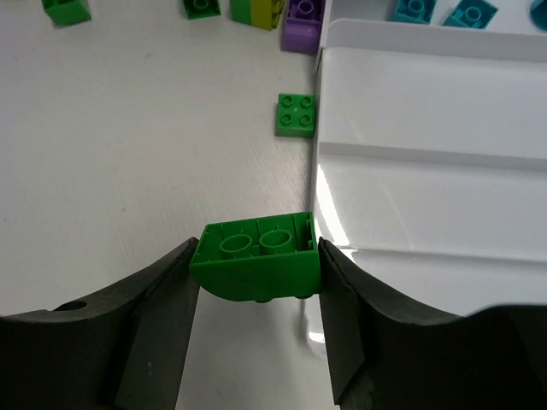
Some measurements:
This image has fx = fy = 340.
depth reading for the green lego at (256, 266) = 5in
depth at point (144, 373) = 3in
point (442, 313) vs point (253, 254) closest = Point (442, 313)
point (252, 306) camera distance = 11in
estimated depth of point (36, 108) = 12in
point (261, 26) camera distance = 12in
